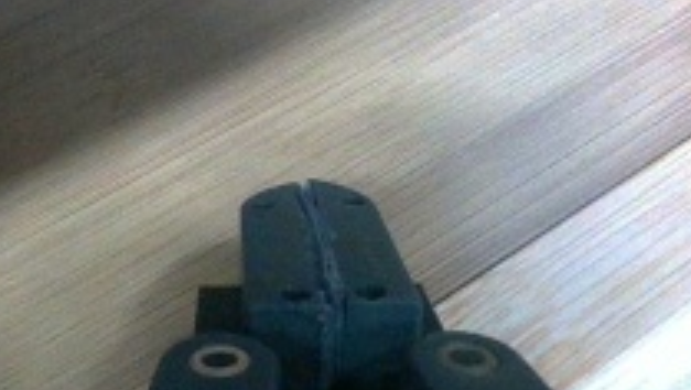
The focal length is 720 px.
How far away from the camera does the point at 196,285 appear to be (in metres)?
0.114

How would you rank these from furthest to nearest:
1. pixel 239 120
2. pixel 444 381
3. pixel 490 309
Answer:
pixel 239 120, pixel 490 309, pixel 444 381

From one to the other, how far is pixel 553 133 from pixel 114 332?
83mm

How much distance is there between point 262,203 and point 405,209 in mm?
36

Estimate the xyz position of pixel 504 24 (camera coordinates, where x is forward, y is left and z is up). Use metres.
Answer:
(0.148, -0.030, 0.033)

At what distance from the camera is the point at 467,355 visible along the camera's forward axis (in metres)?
0.074

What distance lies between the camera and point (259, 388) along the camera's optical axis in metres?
0.066

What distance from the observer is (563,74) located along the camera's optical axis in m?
0.141

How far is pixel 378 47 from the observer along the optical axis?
144 mm

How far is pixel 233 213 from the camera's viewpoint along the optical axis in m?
0.122

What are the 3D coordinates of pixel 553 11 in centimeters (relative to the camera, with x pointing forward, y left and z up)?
(15.0, -4.0, 3.6)

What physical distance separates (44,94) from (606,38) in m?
0.109

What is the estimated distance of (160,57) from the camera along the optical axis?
0.142m

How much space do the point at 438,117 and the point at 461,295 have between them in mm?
39

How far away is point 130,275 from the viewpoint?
0.114m

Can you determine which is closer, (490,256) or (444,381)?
(444,381)

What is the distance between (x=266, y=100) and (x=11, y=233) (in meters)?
0.052

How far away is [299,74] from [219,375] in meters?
0.083

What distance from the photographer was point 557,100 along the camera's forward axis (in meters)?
0.137

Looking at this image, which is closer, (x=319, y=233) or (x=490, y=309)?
(x=319, y=233)

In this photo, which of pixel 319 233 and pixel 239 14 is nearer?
pixel 319 233

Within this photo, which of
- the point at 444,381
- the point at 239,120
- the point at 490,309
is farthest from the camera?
the point at 239,120

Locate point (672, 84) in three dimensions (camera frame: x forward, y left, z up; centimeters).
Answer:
(13.9, -5.8, 2.0)
